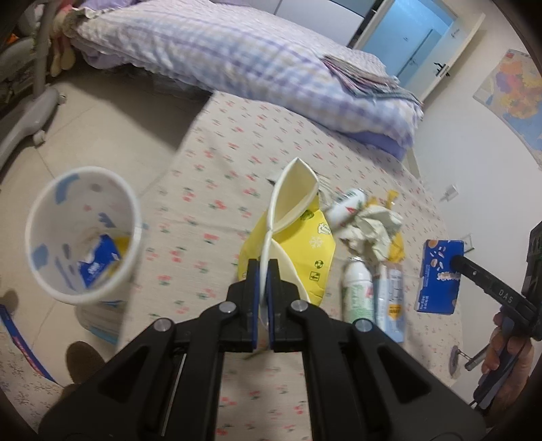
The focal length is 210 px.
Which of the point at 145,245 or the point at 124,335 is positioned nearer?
the point at 124,335

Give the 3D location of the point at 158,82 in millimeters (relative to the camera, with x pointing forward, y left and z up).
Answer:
(727, 478, 597)

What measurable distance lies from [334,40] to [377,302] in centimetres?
234.0

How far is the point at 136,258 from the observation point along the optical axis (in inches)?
7.79

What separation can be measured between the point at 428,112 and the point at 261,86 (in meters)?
2.073

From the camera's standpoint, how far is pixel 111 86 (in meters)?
0.709

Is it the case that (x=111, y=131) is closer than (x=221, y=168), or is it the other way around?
(x=221, y=168)

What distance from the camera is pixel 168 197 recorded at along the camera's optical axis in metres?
0.239

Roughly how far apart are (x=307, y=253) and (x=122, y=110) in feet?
3.098

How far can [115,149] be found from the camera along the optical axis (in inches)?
22.62

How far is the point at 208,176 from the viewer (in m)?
0.270

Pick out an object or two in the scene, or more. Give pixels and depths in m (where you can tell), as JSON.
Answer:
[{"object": "yellow paper bowl", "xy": [298, 250], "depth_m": 0.131}, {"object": "carton", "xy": [439, 275]}]

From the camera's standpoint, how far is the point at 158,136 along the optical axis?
2.176ft

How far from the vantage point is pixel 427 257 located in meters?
0.192

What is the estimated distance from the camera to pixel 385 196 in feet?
1.272

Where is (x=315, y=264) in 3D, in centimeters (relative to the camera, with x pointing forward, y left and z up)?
(13.3, -3.5, -3.4)

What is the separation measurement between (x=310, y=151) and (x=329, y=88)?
169mm

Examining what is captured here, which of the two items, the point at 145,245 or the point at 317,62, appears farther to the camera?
the point at 317,62
